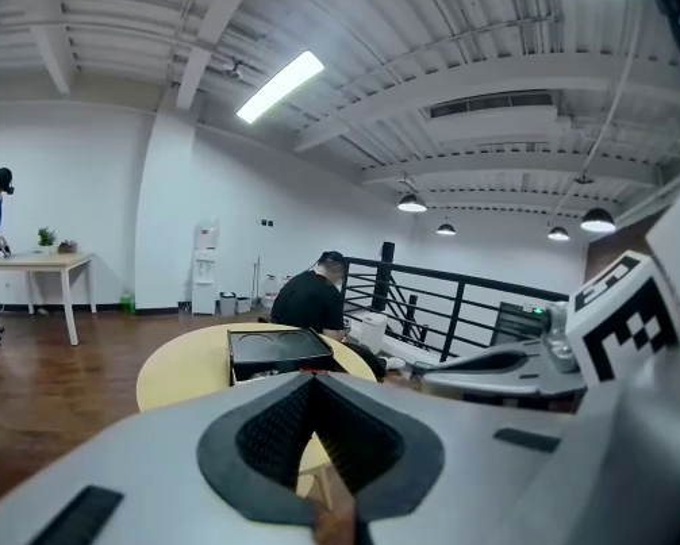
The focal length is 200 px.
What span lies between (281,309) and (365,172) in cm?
377.0

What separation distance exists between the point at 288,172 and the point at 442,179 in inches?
131.67

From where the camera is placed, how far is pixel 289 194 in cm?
326.4

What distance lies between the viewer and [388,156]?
3543 mm

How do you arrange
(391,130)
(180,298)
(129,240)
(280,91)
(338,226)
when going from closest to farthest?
(280,91) < (129,240) < (180,298) < (391,130) < (338,226)

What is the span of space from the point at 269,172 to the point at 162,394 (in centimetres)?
331.2

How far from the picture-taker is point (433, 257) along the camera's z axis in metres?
6.08

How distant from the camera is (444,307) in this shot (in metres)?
4.97

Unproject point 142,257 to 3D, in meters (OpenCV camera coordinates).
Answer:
(-2.269, -0.176, 1.732)

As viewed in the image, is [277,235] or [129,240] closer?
[129,240]

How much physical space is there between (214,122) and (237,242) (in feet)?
5.88

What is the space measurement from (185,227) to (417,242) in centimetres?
609.8

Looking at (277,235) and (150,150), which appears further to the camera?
(277,235)

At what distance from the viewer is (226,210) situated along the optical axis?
2.55m

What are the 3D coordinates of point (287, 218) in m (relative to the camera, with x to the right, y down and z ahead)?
(-0.877, -0.921, 3.304)

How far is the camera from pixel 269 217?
10.066 feet

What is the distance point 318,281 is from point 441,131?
2.34 m

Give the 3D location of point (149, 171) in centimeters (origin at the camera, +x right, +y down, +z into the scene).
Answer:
(-215.9, -119.9, 161.5)

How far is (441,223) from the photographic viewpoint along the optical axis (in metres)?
5.89

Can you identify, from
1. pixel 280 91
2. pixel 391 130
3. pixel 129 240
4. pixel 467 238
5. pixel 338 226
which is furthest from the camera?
pixel 467 238

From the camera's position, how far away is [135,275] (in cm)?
169.4

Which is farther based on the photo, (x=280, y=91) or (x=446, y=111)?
(x=446, y=111)

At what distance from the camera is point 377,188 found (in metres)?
4.89
